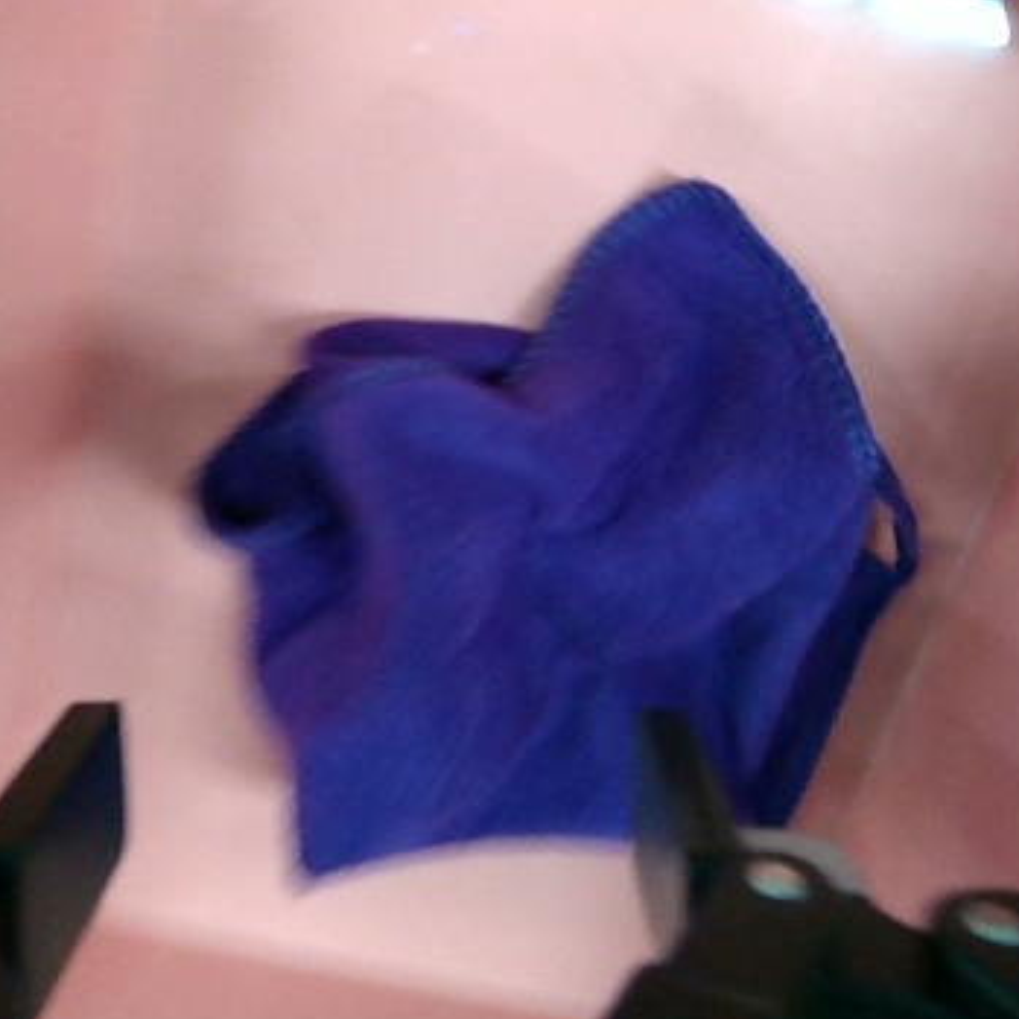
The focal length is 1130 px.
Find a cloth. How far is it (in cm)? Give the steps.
Position in the image: (518, 541)
Endpoints: (253, 637), (885, 458)
Apparent span = sqrt((885 - 253)**2 + (637 - 458)**2) = 657 px
Physical span ~ 15.2 cm
Depth = focal length * physical span / apparent span = 1130 * 15.2 / 657 = 26.1 cm
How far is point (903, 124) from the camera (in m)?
0.245
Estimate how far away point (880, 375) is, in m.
0.265
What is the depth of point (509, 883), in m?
0.315
